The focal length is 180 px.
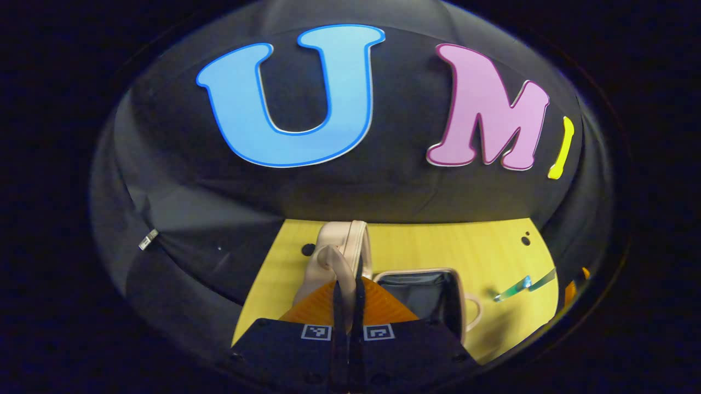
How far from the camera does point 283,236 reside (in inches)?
22.79

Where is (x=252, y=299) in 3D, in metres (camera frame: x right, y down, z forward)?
(-0.288, 0.332, 0.378)

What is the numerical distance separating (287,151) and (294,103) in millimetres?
104

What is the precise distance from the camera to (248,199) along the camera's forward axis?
0.471 metres

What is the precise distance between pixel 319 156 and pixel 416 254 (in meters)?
0.439

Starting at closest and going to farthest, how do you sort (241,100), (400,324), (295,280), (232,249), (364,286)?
(400,324), (364,286), (241,100), (295,280), (232,249)

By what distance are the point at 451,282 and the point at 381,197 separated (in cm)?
32.1

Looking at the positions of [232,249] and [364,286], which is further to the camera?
[232,249]

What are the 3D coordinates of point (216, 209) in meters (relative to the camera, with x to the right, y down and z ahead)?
(-0.447, 0.034, 0.464)

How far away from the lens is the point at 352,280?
0.372 ft

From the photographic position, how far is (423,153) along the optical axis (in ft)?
1.006

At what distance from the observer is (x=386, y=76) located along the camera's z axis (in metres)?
0.200

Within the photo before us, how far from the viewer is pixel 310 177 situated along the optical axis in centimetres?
37.7

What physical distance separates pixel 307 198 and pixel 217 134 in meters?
0.294

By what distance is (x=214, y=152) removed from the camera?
0.299 metres

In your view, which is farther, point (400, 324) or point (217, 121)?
point (217, 121)

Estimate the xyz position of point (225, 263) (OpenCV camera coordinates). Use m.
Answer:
(-0.516, 0.299, 0.552)

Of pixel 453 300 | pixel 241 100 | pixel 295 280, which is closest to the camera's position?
pixel 241 100

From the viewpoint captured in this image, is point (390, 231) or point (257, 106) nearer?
point (257, 106)

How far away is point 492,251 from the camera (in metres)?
0.455

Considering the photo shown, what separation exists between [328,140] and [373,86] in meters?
0.129

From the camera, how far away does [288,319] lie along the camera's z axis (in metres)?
0.066

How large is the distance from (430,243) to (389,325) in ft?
1.790
